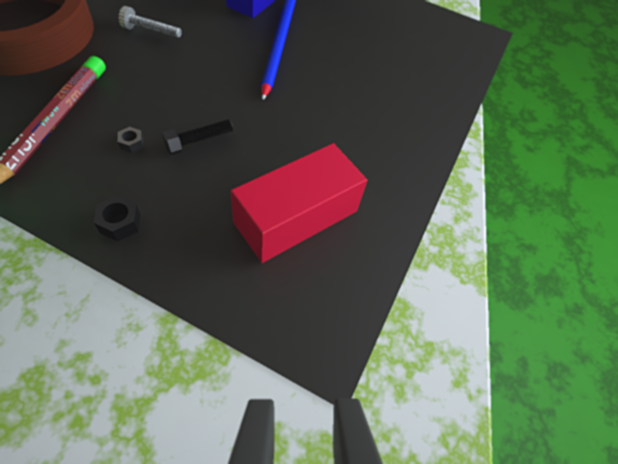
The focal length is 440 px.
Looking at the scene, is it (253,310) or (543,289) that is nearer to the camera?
(253,310)

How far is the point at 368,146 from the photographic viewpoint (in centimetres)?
27.8

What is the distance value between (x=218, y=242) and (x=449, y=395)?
135 mm

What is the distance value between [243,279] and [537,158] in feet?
4.28

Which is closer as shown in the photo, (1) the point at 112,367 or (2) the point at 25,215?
(1) the point at 112,367

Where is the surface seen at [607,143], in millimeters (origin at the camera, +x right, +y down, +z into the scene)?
(929, -275, 1354)

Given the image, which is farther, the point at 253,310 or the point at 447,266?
the point at 447,266

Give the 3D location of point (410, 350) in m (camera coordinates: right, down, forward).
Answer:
(0.049, 0.057, 0.209)

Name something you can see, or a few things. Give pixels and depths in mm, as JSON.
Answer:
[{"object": "block", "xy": [296, 201], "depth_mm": 213}, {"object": "pencil", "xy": [49, 118], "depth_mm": 251}, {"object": "bolt", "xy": [194, 135], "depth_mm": 257}, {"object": "pen", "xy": [277, 48], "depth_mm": 310}, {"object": "nut", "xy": [130, 135], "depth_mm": 259}]

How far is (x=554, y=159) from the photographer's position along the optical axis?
1.29 meters

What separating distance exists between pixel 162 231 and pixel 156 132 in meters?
0.07

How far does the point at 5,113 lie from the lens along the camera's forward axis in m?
0.26

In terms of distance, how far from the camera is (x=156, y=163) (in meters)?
0.25

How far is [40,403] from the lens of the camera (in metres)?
0.18

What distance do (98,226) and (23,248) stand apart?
38 millimetres

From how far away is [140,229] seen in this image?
0.751ft

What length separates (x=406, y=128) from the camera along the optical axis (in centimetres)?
29.1

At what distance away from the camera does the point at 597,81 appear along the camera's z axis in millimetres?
1522
